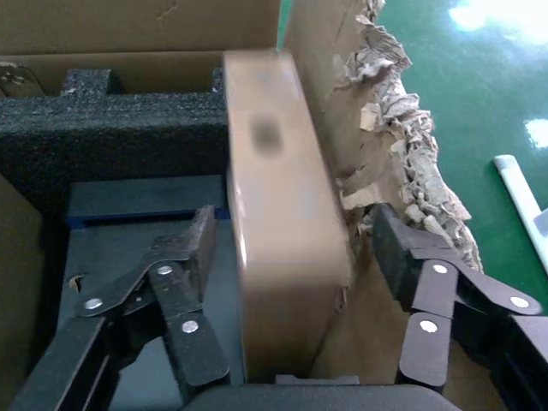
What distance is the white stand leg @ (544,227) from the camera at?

0.963 m

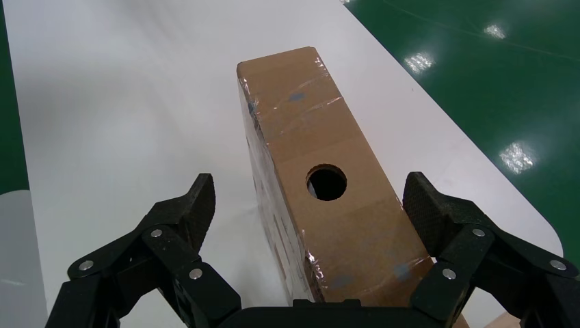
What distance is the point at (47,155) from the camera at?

0.412 m

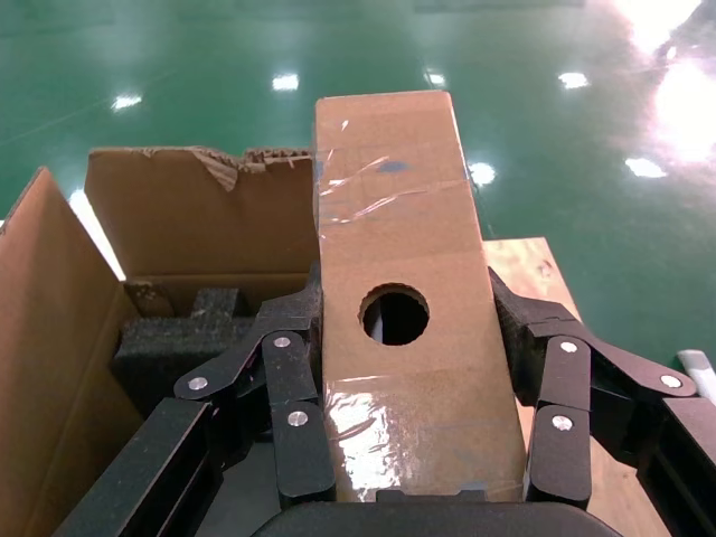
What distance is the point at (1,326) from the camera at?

0.315 m

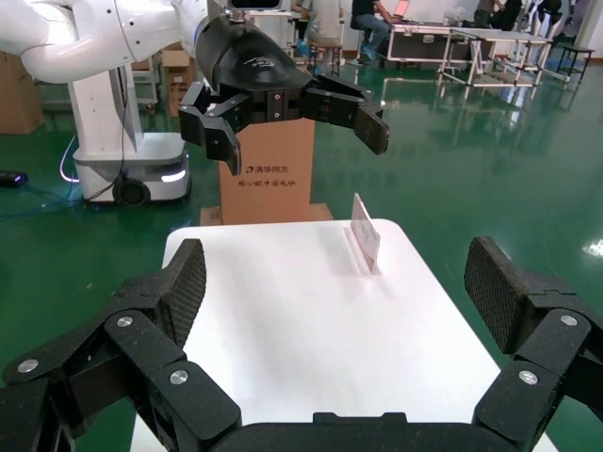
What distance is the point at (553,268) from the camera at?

1.802 m

